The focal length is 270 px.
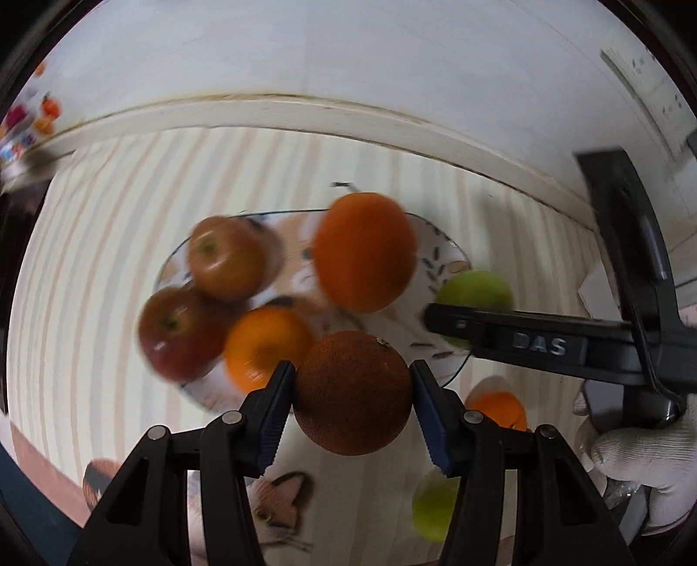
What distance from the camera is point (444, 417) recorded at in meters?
0.074

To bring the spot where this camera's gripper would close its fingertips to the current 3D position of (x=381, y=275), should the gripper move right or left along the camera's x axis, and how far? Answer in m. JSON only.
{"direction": "right", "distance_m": 0.020}

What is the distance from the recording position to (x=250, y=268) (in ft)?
0.550

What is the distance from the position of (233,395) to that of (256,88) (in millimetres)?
312

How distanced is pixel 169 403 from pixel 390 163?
0.338 metres

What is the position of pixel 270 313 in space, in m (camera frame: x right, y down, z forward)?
(-0.051, 0.012, 0.166)

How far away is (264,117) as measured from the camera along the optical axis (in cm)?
25.2

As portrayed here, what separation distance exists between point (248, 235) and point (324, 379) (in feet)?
0.381

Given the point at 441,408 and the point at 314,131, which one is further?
the point at 314,131

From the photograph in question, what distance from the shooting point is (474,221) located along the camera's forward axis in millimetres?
282

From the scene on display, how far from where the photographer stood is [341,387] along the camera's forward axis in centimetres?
9.3

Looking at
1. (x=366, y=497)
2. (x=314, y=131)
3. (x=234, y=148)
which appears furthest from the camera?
(x=314, y=131)

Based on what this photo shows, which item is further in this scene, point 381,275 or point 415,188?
point 415,188

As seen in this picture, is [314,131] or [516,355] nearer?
[516,355]

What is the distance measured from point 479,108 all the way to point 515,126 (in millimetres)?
54

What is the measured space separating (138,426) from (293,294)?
19.9cm

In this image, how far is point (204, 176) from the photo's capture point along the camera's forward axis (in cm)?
23.9

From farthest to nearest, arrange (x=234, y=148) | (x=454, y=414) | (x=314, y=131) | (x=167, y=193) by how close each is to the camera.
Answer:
1. (x=314, y=131)
2. (x=234, y=148)
3. (x=167, y=193)
4. (x=454, y=414)

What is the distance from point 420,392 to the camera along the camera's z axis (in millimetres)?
93

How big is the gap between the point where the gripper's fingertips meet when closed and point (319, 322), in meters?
0.088

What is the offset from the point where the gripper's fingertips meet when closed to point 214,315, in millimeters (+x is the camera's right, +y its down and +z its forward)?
(-88, -22, 26)

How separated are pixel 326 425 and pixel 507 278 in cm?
27.1

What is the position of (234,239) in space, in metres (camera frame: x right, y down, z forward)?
(-0.074, -0.036, 0.157)

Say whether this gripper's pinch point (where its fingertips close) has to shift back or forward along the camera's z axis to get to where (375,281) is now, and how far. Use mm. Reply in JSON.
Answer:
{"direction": "forward", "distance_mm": 35}

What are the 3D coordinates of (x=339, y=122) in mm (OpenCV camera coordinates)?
(-12, -199, 261)

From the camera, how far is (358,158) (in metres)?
0.276

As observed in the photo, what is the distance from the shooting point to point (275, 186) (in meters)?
0.249
